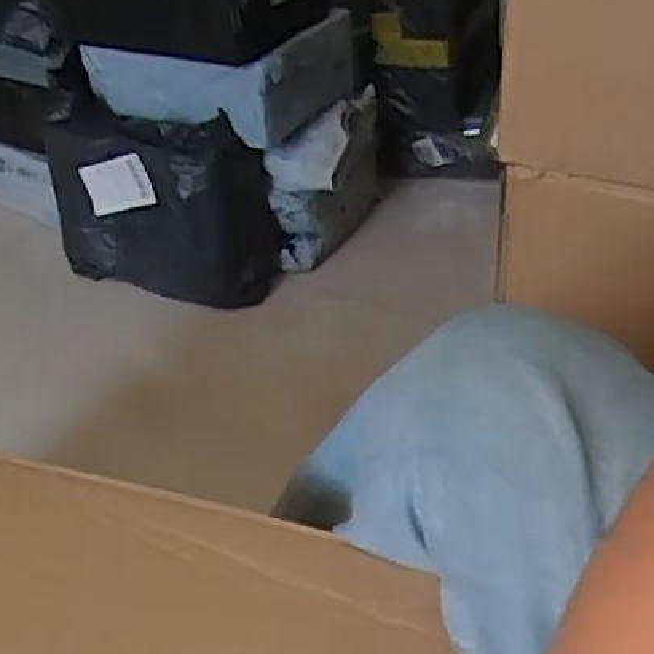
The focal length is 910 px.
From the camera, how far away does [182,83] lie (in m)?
1.25

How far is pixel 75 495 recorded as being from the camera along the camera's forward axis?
58.4cm

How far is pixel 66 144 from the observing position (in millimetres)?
1321

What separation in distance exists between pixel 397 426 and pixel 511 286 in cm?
50.0

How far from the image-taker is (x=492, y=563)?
41.8 centimetres

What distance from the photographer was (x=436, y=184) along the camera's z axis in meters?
1.61

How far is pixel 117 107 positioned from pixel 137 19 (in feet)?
0.61

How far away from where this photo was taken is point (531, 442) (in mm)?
404

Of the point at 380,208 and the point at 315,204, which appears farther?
the point at 380,208

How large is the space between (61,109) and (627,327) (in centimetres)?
84.1

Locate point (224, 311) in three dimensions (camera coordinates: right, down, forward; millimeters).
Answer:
(-152, -23, 1342)

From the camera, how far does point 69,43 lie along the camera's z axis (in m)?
1.28

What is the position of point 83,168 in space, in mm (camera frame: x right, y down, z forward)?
(-357, -233, 1314)

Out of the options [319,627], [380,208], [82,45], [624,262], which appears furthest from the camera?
[380,208]

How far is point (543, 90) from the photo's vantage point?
84.5cm

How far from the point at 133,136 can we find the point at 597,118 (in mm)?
689

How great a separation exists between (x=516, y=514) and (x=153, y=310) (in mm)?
1086

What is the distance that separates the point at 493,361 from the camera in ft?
1.43

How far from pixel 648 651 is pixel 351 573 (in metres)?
0.23

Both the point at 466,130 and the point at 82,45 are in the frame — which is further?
the point at 466,130

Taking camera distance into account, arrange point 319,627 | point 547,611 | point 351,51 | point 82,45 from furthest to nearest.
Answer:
point 351,51 → point 82,45 → point 319,627 → point 547,611

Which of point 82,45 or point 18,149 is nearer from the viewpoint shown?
point 82,45

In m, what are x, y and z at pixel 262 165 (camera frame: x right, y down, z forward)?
(-0.093, -0.233, 1.296)
